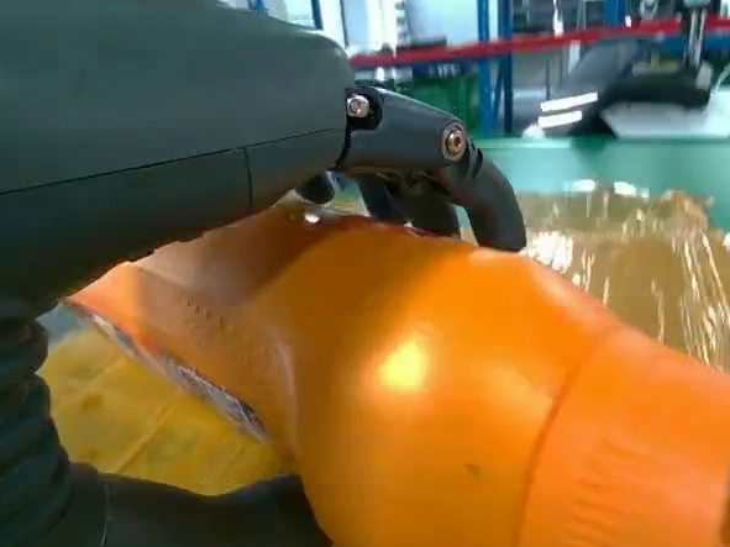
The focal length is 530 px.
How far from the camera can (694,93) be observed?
2.528 ft

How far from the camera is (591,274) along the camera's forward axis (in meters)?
0.297

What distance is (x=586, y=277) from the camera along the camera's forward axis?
11.63 inches

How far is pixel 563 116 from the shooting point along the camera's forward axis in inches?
26.68

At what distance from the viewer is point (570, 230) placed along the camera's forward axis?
0.365m

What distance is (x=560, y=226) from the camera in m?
0.374

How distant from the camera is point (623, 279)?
285 mm

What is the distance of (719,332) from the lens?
226 mm
